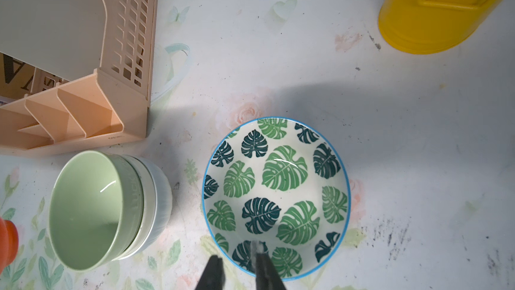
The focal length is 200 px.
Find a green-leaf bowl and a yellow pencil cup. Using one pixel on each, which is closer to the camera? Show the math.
Green-leaf bowl: pixel (276, 194), depth ≈ 21.3 cm
Yellow pencil cup: pixel (427, 9), depth ≈ 17.9 cm
Compare the depths: 17.9 < 21.3
Closer to the camera: yellow pencil cup
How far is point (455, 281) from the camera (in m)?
0.181
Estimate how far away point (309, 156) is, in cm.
19.1
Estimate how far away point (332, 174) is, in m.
0.167
